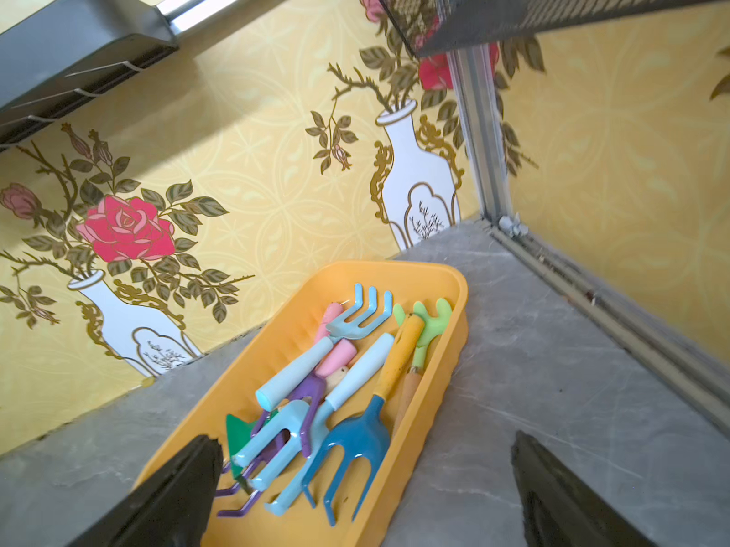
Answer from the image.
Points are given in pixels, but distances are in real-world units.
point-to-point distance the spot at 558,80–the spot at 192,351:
71.0 cm.
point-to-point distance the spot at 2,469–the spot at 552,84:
100.9 cm.
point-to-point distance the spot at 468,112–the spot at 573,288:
26.2 cm.
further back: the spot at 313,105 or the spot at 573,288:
The spot at 313,105.
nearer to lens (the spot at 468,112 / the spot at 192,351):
The spot at 468,112.
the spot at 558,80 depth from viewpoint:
35.5 cm.
